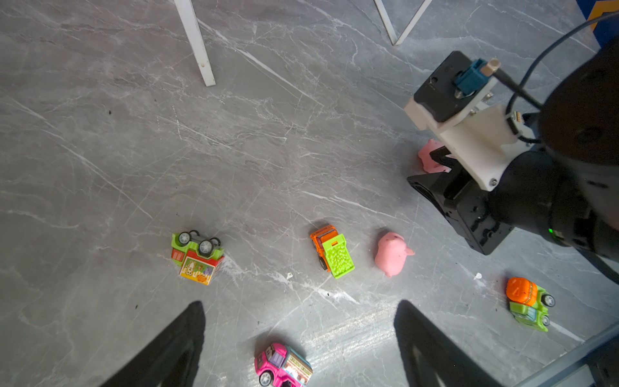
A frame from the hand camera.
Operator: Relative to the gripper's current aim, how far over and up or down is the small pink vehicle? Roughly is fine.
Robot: Move the gripper 2 cm left and 14 cm down.
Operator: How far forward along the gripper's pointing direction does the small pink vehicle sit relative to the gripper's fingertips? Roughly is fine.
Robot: 5 cm in the pointing direction.
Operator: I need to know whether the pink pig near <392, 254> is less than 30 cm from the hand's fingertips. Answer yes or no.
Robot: Yes
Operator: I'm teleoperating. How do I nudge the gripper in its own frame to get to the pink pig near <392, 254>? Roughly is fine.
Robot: Measured from the fingertips in gripper coordinates, the pink pig near <392, 254> lies 10 cm right, 8 cm down and 12 cm forward.
